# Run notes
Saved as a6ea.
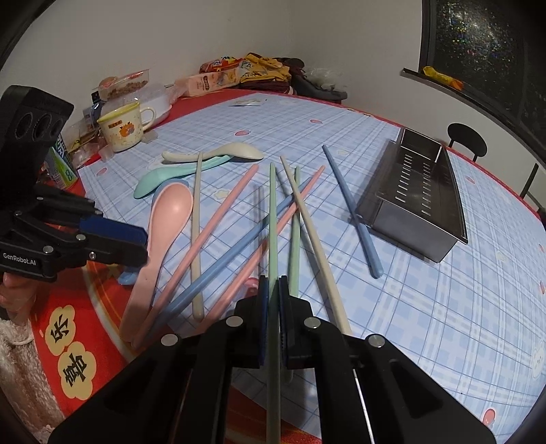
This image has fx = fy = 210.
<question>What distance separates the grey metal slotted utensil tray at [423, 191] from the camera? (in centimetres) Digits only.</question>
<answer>23.2</answer>
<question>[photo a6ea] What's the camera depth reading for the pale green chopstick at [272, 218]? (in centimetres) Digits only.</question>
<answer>16.5</answer>
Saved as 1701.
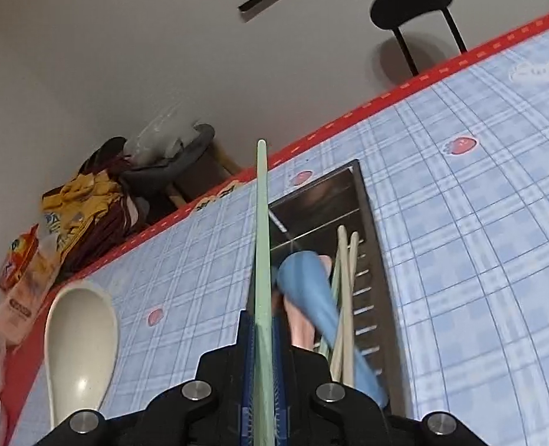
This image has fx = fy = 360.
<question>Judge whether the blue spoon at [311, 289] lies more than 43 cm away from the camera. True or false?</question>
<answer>false</answer>
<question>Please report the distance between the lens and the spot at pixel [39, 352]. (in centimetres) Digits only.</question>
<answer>53.4</answer>
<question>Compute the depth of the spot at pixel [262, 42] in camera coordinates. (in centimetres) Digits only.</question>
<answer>105.1</answer>
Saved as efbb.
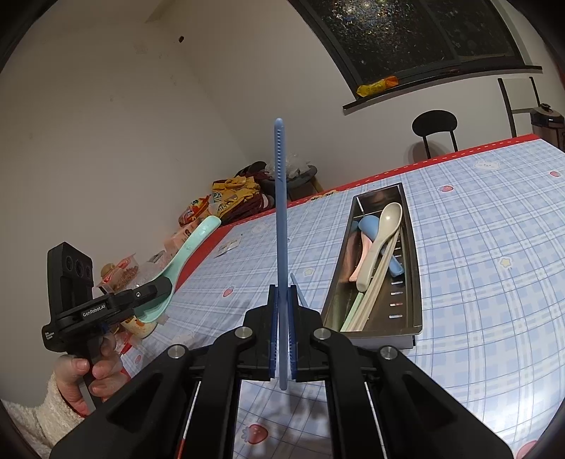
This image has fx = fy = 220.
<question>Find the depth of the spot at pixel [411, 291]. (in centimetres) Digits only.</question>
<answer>19.4</answer>
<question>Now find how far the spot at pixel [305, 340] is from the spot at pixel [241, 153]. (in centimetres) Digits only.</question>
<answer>151.9</answer>
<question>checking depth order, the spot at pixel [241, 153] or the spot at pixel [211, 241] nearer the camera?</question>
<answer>spot at pixel [211, 241]</answer>
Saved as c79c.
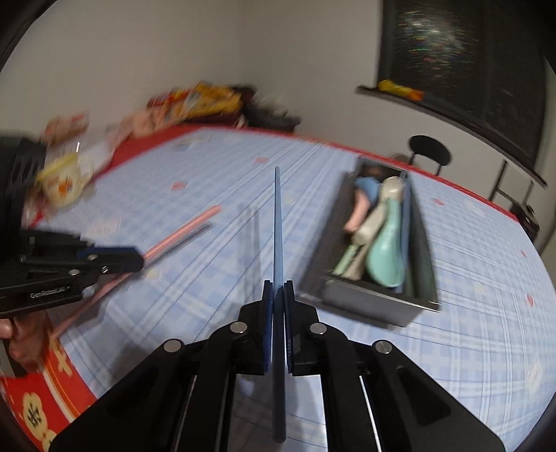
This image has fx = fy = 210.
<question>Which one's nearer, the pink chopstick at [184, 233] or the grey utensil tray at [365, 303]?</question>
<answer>grey utensil tray</answer>
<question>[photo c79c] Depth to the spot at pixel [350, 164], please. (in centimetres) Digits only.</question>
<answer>41.2</answer>
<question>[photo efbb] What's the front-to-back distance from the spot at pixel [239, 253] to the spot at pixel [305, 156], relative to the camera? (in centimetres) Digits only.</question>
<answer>74.4</answer>
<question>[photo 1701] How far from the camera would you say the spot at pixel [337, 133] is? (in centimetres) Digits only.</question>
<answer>43.2</answer>
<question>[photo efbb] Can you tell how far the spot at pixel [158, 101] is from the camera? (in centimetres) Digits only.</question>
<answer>93.2</answer>
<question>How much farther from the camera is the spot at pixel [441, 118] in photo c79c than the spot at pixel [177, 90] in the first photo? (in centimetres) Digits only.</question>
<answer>23.1</answer>
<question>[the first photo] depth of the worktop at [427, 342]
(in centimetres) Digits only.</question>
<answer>10.6</answer>
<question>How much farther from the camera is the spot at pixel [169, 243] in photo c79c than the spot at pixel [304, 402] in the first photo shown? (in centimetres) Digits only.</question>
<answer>9.0</answer>
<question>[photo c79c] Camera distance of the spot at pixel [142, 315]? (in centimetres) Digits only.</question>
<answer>14.3</answer>
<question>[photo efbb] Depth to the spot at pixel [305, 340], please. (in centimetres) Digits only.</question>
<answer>7.6</answer>
